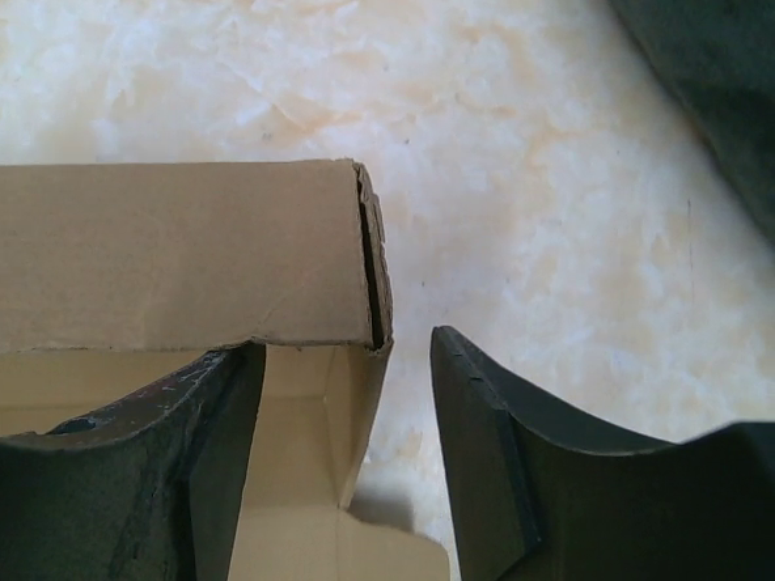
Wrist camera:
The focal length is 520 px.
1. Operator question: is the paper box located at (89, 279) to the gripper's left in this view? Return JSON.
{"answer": true}
